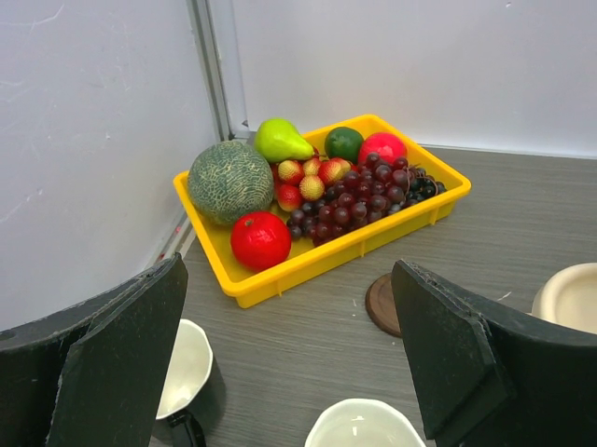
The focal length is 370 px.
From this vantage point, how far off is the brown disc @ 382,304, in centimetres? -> 43.3 cm
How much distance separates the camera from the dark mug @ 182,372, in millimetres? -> 348 mm
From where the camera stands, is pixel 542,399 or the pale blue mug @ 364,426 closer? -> Pixel 542,399
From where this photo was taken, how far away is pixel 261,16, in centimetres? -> 61.8 cm
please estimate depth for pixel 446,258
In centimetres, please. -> 49.4 cm
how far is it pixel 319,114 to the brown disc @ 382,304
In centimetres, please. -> 43.0 cm
